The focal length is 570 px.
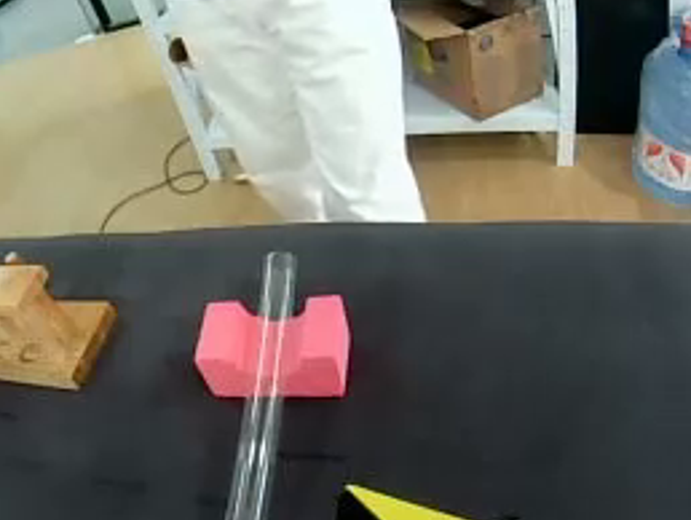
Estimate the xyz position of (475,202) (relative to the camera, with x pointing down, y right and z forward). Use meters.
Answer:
(-0.160, 0.373, 1.570)

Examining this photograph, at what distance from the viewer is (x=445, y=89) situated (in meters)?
1.580

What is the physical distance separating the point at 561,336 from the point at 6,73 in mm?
3952

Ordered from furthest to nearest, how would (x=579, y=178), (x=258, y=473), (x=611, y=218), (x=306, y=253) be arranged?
(x=579, y=178), (x=611, y=218), (x=306, y=253), (x=258, y=473)

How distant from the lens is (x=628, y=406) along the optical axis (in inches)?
11.19

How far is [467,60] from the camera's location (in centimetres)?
141.5

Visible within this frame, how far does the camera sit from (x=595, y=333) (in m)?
0.321

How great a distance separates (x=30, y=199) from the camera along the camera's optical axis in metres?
1.987

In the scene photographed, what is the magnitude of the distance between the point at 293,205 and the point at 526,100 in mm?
897

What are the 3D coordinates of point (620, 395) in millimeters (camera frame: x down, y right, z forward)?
(69, 162, 290)

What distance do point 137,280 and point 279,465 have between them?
0.643ft

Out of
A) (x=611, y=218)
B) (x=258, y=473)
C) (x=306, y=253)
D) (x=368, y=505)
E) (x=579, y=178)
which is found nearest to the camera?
(x=368, y=505)

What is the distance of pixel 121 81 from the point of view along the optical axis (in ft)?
8.599

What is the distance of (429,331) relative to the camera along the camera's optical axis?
1.112 feet

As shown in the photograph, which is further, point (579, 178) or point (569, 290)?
point (579, 178)

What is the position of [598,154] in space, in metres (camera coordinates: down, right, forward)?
(-0.327, 0.821, 1.642)

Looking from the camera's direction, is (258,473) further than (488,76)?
No

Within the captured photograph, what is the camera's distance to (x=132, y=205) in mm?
1836

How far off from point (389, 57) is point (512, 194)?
2.781 ft

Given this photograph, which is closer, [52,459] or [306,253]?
[52,459]

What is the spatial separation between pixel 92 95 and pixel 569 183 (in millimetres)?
2237

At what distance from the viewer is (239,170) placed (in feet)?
6.138

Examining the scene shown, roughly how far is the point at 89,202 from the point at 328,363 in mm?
1858
